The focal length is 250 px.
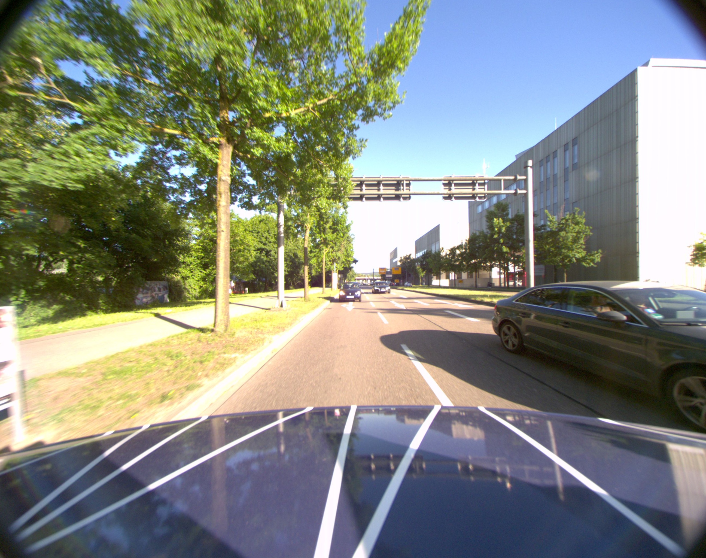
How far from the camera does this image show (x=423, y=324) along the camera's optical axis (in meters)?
8.98

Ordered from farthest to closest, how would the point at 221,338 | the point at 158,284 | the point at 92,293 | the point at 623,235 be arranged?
the point at 623,235, the point at 158,284, the point at 92,293, the point at 221,338

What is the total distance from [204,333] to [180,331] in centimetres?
114

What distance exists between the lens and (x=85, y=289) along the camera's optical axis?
12146mm

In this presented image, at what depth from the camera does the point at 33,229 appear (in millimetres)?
7048

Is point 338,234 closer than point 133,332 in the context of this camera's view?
No

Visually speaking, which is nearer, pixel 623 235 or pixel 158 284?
pixel 158 284

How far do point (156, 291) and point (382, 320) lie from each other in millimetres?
16777

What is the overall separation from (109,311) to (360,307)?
13.7 m

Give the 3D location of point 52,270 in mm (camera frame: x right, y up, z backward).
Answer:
(-12493, 450, -10279)

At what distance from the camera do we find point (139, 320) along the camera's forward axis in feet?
30.5

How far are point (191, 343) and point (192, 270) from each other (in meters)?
20.5

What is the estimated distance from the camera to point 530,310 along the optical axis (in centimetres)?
485

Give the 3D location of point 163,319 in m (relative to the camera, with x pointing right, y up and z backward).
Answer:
(-7.68, -1.51, -9.97)

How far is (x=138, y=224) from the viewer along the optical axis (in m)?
12.8

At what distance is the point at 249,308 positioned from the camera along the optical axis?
13989 mm

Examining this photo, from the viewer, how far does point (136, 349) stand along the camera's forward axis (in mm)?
5825

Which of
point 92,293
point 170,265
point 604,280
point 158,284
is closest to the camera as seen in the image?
point 92,293

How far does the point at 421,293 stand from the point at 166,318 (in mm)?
21811

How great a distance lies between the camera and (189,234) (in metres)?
15.9

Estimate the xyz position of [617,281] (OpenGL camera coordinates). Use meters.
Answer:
(29.63, 0.03, -27.96)

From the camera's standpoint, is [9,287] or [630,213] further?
[630,213]

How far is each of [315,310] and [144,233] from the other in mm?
9954
